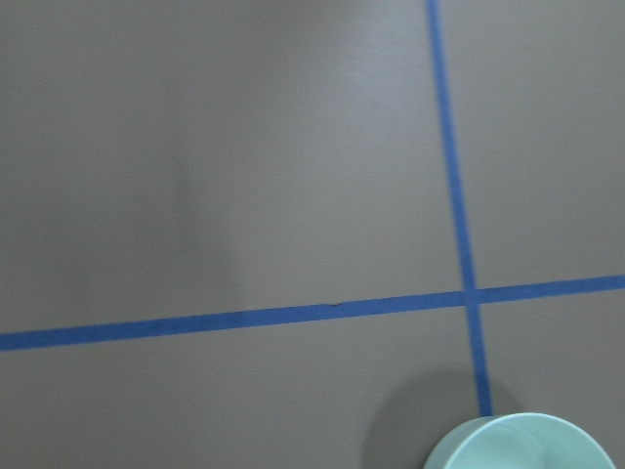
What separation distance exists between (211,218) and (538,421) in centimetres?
23.7

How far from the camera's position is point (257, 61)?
310 mm

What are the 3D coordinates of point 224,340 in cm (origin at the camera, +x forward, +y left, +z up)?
(28.0, 5.5, -6.4)

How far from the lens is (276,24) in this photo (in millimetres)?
316

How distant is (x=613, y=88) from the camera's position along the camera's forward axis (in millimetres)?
350

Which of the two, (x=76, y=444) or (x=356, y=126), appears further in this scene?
(x=356, y=126)

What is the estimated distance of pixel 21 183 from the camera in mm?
276

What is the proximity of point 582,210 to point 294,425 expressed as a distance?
254mm

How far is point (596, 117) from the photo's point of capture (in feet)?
1.13

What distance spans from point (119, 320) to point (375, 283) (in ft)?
0.53

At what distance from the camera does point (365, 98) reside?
31.8 cm

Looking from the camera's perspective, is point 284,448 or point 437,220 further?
point 437,220

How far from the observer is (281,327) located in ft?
0.94

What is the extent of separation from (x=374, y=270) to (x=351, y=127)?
9.9 cm

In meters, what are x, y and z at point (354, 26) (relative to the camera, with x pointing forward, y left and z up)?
(0.324, -0.030, 0.150)

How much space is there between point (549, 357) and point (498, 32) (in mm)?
240

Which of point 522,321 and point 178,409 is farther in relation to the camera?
point 522,321

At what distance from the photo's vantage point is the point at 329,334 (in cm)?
29.1

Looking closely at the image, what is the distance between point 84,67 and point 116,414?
0.713 ft

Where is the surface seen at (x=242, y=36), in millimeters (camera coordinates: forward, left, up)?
(311, 48, 137)

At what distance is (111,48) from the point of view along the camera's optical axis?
29.7 centimetres
